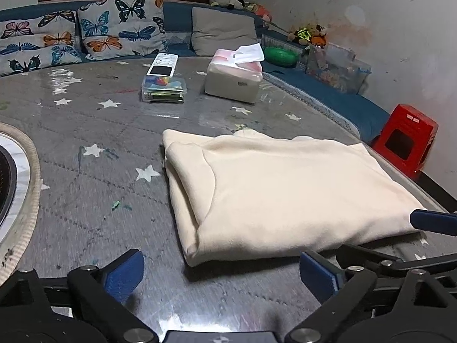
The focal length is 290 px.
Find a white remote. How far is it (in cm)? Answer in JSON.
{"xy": [163, 65], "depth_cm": 50.4}
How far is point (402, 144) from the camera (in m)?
1.49
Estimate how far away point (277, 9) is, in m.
2.36
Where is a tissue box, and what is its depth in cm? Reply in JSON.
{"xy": [234, 77], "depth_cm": 42.9}
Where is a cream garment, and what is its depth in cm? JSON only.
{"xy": [249, 195], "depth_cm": 22.3}
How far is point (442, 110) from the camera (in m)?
1.46
